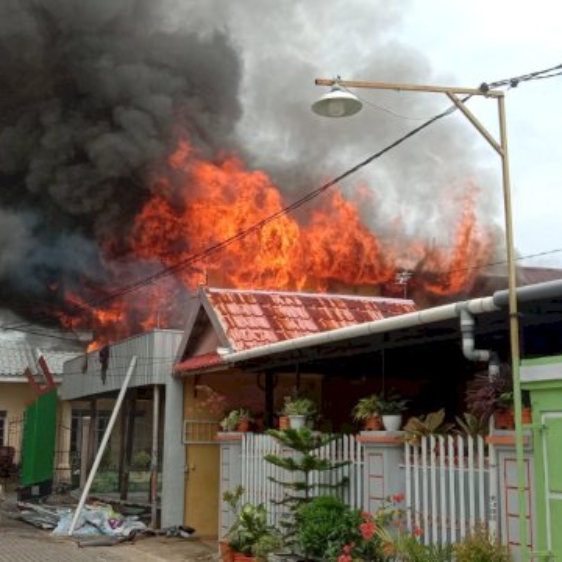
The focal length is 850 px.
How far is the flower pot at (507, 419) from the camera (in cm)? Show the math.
Opposite edges: (493, 420), (531, 416)
Actual size ≈ 32.0 cm
Size in the image = sqrt((531 - 493)^2 + (420 - 416)^2) = 38 px
Distance = focal length * actual size / size in the image = 850 * 32.0 / 38 = 715.8 cm
